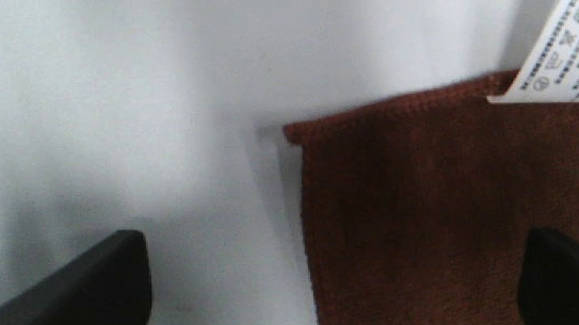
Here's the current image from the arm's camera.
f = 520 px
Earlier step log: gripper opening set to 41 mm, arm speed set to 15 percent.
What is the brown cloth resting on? The brown cloth is resting on a pale, whitish surface.
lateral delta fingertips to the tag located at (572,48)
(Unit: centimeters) 5.7 to the right
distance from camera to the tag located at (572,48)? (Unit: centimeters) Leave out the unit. 12.6
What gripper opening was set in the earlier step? The gripper opening was set to 41 mm.
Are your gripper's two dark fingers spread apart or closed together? The two dark fingers are spread apart.
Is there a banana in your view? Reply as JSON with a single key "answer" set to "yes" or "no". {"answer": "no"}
